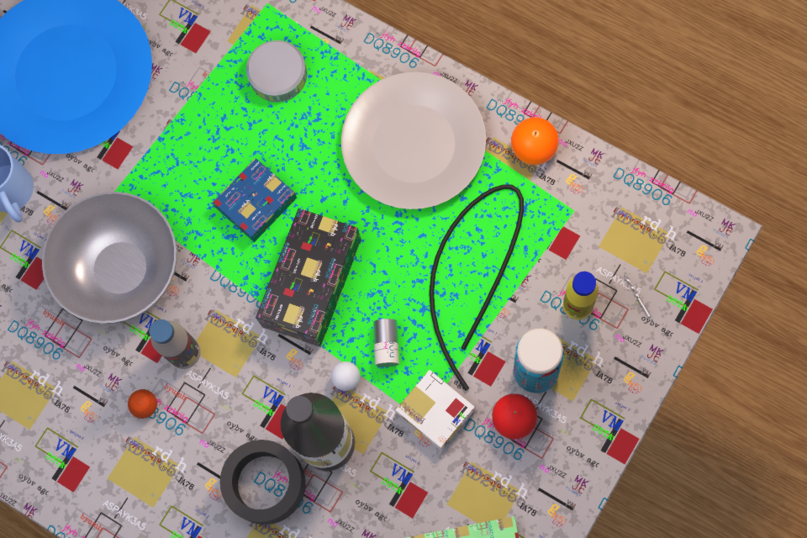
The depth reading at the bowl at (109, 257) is 7 feet.
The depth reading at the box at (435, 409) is 6 feet.
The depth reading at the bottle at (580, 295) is 6 feet.
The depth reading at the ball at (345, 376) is 6 feet.
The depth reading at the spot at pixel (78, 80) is 7 feet.
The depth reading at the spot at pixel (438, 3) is 9 feet.
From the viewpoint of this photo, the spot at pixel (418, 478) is 6 feet away.
